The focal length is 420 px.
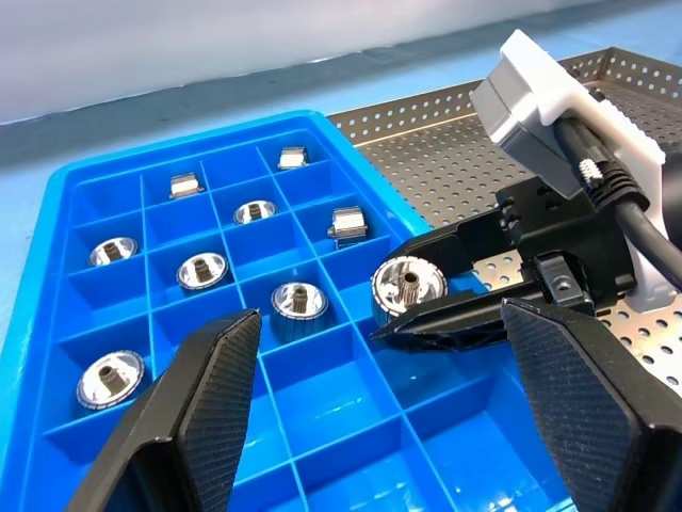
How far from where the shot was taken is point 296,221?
0.287 metres

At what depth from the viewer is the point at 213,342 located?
0.081 metres

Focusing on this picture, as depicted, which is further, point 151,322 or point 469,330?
point 151,322

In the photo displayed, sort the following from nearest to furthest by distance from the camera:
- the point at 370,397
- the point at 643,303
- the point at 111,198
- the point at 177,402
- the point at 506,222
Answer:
the point at 177,402, the point at 643,303, the point at 506,222, the point at 370,397, the point at 111,198

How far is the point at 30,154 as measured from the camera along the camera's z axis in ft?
1.505

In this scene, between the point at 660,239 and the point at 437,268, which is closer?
the point at 660,239

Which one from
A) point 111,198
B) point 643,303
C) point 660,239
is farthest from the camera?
point 111,198

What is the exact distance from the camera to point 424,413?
18.7 cm

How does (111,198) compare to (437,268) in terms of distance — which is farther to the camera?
(111,198)

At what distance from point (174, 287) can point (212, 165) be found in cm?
11.8

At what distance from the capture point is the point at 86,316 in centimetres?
26.2

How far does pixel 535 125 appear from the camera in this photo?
0.129m

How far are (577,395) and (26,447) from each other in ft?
0.654

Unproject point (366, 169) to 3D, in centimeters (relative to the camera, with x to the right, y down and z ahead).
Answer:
(1.7, -6.4, 30.3)

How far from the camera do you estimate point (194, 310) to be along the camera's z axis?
0.241 meters

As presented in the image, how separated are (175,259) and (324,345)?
12.5 cm

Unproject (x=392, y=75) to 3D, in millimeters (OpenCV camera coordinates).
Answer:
(67, -248, 569)

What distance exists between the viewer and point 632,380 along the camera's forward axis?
66 millimetres

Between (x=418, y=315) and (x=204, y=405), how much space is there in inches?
4.80

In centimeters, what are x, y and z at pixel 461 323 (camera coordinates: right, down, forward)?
(4.8, 2.7, 17.0)

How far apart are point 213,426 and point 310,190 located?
29.0cm

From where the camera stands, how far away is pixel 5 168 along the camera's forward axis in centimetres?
43.8

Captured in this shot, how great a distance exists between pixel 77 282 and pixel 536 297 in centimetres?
25.9
